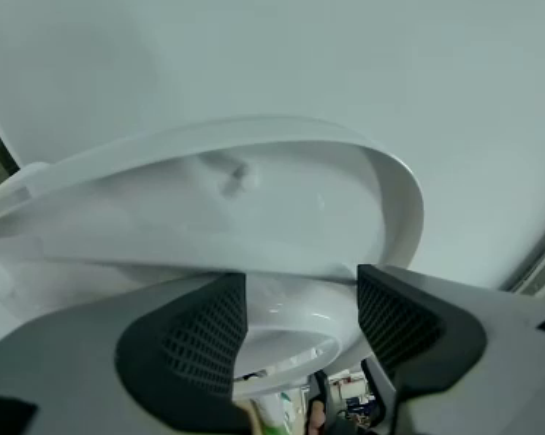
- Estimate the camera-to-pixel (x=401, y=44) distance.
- 0.21 metres
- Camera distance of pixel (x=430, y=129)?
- 0.28 metres
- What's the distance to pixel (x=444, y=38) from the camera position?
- 0.21 metres
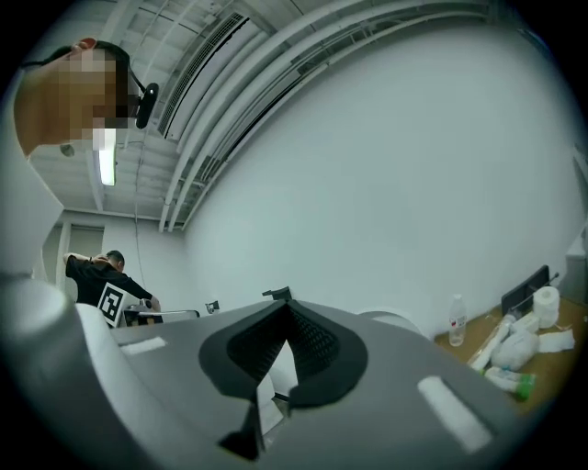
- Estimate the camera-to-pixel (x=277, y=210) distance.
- 0.96 metres
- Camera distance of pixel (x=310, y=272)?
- 0.77 metres
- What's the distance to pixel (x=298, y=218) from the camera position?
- 0.85 metres
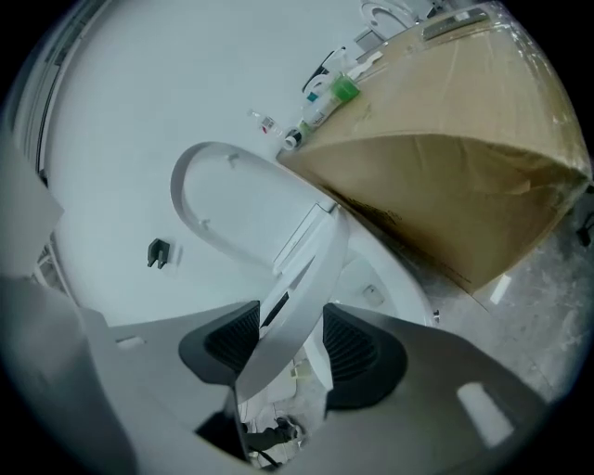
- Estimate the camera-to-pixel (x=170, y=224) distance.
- 0.63 metres
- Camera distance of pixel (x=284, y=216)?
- 0.50 metres
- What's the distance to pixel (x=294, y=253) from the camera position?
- 0.52 metres
